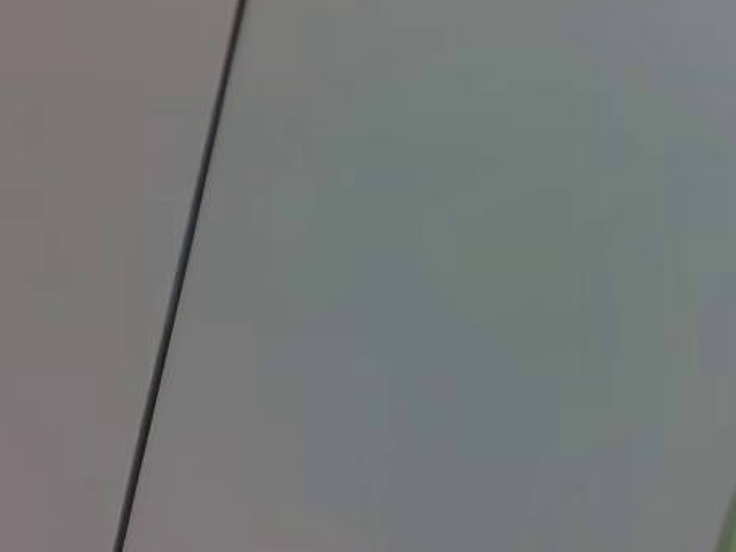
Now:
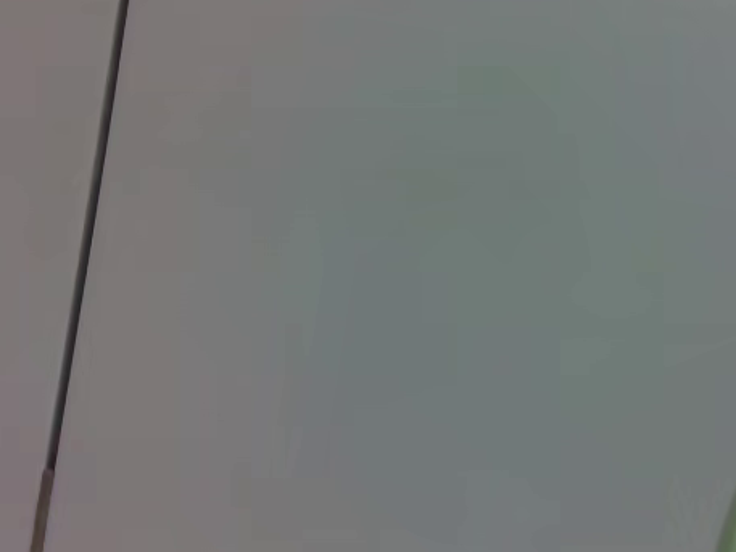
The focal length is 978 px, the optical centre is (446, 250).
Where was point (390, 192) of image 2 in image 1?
[472, 342]
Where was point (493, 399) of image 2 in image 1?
out of view
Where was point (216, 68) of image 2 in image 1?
[308, 213]
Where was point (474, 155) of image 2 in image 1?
[557, 308]
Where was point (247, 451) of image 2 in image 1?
out of view
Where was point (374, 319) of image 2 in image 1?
[450, 473]
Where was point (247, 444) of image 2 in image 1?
out of view
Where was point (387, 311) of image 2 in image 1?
[464, 465]
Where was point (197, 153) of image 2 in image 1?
[284, 296]
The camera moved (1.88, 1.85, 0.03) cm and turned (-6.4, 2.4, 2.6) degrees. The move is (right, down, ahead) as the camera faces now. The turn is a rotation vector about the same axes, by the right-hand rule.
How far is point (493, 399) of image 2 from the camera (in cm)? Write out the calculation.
In image 1: out of view, so can't triangulate
Estimated depth ≈ 43.6 cm
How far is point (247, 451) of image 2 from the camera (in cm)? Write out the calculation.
In image 1: out of view, so can't triangulate
Estimated depth ≈ 42.2 cm
